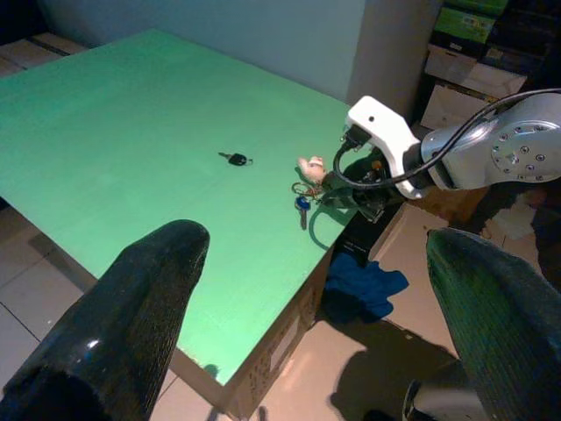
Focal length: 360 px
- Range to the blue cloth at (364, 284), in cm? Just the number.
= 92.8
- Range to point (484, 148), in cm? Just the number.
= 27.7
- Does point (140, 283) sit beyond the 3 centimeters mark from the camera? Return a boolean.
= true
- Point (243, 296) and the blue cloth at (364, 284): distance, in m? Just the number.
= 0.641
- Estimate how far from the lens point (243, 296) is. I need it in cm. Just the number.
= 34.6
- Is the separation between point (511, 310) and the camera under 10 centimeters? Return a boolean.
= true
